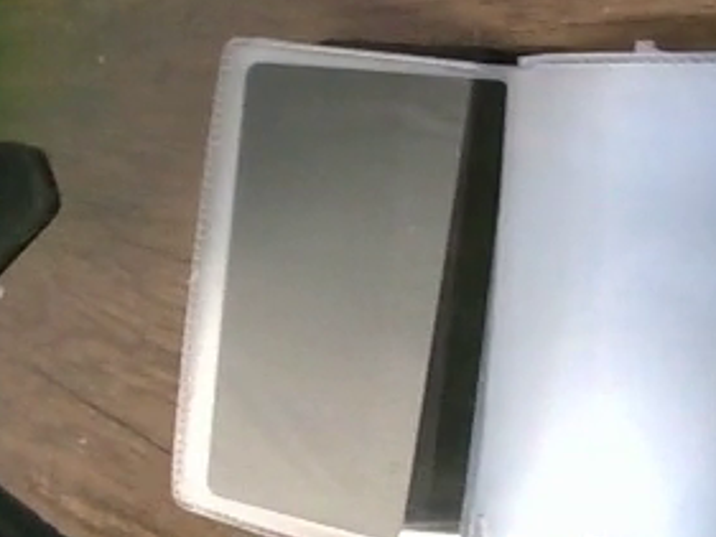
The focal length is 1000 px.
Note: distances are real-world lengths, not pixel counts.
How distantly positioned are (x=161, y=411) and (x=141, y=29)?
0.368ft

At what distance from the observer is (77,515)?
318 mm

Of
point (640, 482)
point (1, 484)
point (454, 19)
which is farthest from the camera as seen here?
point (1, 484)

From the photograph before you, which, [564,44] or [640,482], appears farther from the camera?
[564,44]

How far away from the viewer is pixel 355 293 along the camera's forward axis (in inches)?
7.28

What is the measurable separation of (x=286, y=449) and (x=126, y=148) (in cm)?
14.2

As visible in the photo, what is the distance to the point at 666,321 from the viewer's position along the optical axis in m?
0.143

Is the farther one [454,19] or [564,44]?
[454,19]

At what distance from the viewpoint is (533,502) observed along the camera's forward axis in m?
0.162

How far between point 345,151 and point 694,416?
0.262ft

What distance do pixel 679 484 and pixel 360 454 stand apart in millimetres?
64

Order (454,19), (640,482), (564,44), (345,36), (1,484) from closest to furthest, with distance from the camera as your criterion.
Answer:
(640,482)
(564,44)
(454,19)
(345,36)
(1,484)

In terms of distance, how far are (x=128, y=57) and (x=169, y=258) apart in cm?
6.8

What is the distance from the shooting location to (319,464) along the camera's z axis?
189 mm

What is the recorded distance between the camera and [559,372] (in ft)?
0.522

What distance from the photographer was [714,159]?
0.138m

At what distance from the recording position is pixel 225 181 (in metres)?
0.195

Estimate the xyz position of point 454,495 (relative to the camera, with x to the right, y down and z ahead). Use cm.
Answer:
(1.7, 4.0, 17.7)

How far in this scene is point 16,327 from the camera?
0.362 meters

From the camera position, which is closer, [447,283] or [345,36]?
[447,283]

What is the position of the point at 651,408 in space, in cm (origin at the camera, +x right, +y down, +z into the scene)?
(4.3, 2.1, 14.5)

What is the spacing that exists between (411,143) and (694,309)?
0.204 ft

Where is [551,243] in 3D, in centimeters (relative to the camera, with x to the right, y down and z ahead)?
(3.2, -0.4, 16.1)
